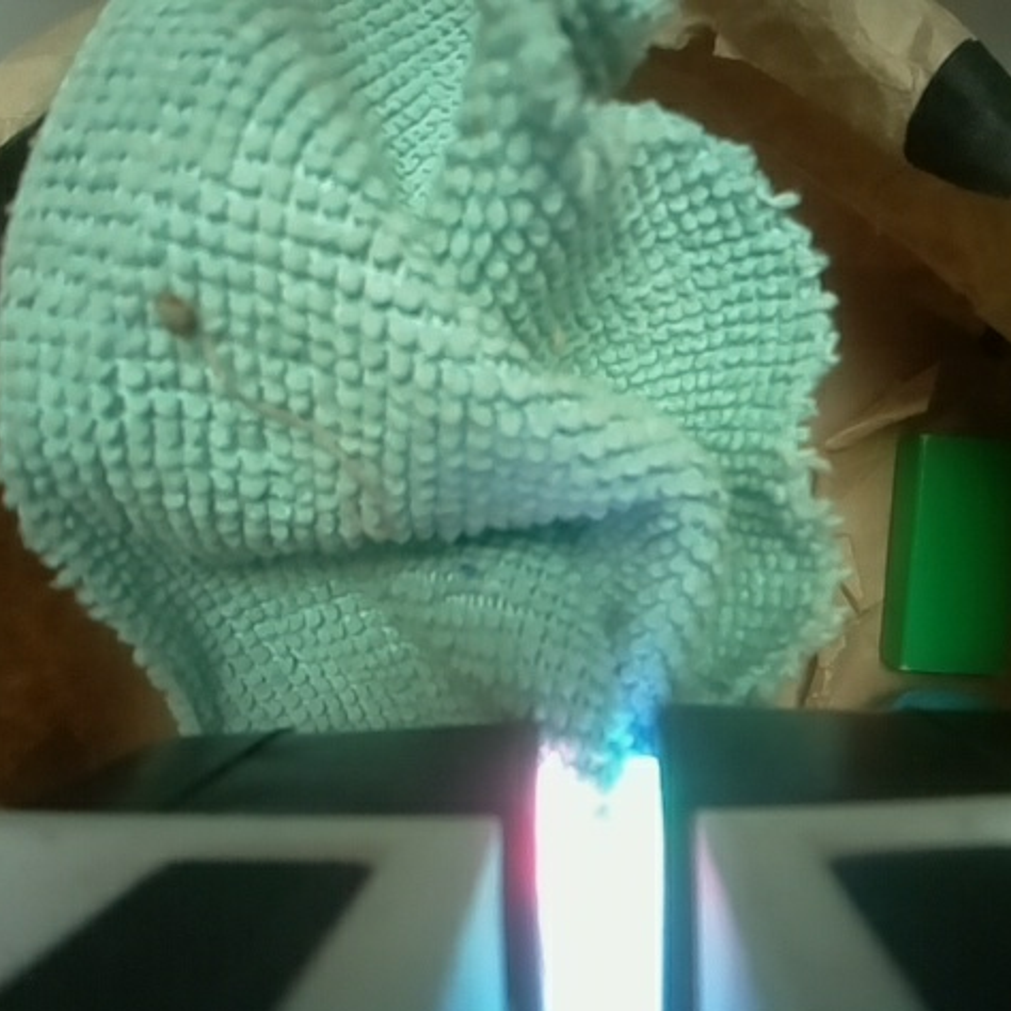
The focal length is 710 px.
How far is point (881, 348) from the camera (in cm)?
19.3
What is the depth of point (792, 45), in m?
0.105
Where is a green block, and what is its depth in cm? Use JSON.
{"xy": [956, 551], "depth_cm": 18.1}
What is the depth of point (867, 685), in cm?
19.4
